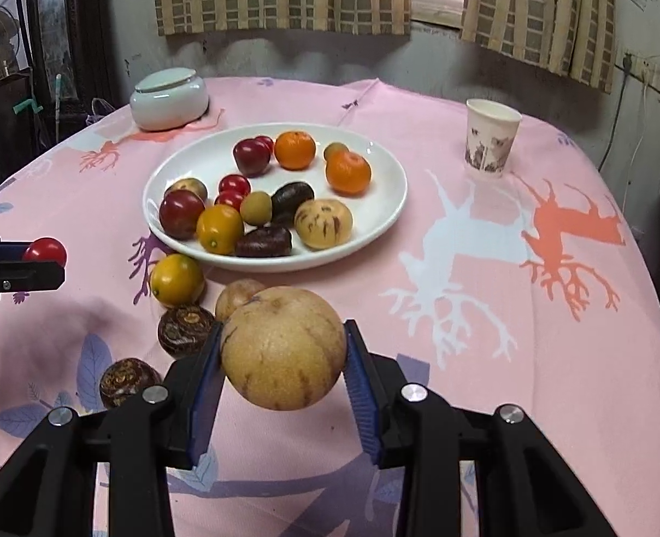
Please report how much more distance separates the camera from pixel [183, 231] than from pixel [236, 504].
around 11.5 centimetres
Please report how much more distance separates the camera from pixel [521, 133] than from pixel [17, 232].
around 19.4 centimetres
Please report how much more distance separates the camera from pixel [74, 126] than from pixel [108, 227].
around 84.0 centimetres
